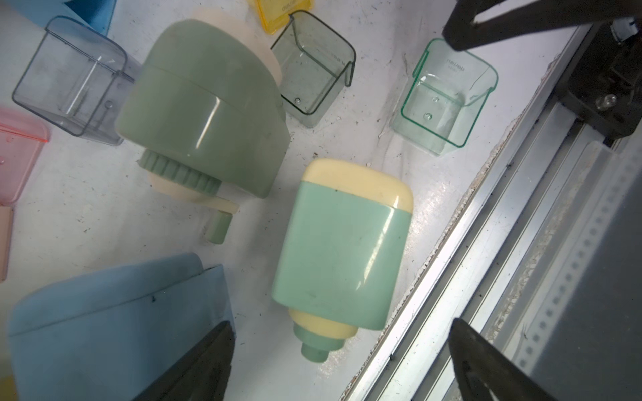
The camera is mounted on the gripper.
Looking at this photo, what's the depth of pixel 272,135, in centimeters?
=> It's about 12cm away.
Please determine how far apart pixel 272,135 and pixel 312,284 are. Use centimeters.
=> Straight line: 8cm.
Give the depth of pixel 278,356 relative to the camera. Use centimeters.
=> Estimated at 16cm.
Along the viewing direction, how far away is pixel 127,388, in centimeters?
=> 8cm.
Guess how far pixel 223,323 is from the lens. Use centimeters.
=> The camera is 9cm from pixel 223,323.
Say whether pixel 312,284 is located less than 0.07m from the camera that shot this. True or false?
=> False
